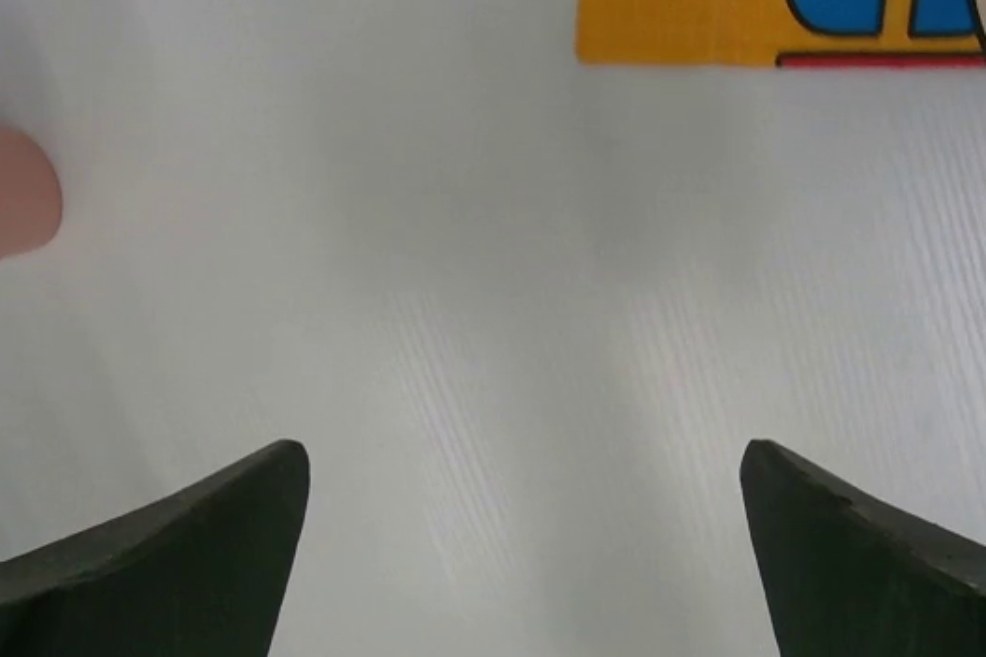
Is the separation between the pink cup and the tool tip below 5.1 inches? no
